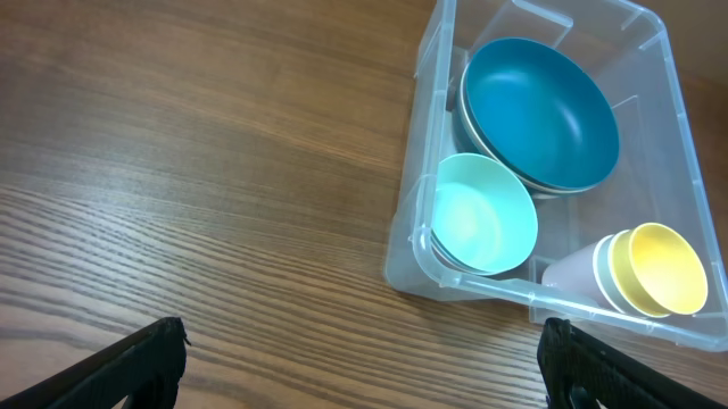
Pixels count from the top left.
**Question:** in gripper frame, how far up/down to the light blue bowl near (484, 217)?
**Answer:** Down 11.3 cm

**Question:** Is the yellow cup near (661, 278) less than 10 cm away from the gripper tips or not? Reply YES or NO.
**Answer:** NO

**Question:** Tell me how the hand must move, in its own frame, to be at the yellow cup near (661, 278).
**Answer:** Right 24.2 cm, down 11.3 cm and forward 17.2 cm

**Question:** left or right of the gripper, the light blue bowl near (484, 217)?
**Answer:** Right

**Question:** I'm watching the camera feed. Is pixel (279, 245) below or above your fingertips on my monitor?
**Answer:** Above

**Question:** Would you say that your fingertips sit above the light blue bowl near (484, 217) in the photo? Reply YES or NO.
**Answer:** NO

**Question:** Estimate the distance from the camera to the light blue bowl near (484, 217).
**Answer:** 39.5 cm

